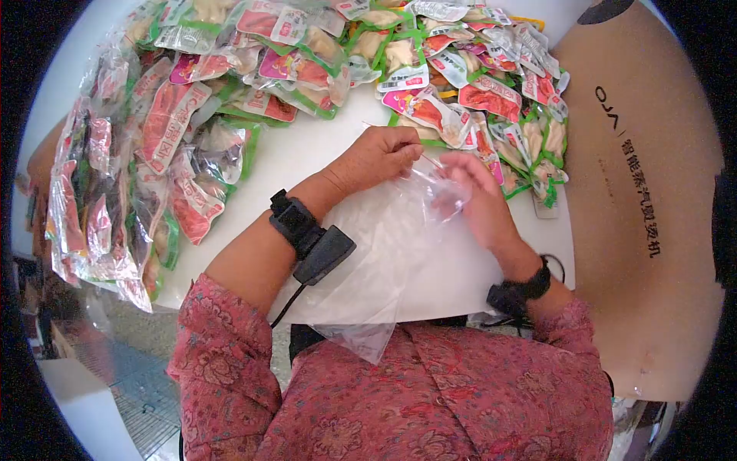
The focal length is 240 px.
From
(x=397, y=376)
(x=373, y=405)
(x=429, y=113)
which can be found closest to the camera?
(x=373, y=405)

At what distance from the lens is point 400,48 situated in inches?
11.93

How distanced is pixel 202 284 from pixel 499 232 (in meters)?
0.331

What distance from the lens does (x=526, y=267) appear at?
0.838 feet

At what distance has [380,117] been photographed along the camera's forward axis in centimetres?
33.0

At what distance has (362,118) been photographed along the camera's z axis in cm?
32.5

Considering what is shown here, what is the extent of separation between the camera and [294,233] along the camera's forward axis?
0.231 metres

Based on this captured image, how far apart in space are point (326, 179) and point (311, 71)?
0.535 feet

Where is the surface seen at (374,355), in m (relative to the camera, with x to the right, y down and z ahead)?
(0.002, 0.132, 0.224)

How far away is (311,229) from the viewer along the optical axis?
9.40 inches

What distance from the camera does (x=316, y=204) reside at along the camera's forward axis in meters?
0.237

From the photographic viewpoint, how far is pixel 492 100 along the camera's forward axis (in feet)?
1.053

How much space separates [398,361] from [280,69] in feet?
1.341

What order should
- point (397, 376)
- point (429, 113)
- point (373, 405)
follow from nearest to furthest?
point (373, 405)
point (397, 376)
point (429, 113)

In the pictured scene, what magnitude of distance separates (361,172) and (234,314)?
0.637ft

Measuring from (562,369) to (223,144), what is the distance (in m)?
0.493

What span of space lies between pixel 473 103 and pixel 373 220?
0.259 metres

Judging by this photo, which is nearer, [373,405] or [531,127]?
[373,405]

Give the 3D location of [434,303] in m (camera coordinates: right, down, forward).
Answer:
(0.082, 0.096, 0.292)

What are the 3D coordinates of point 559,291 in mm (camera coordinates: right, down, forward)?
(269, 88, 251)

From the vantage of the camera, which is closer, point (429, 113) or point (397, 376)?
point (397, 376)

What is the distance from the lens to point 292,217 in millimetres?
229
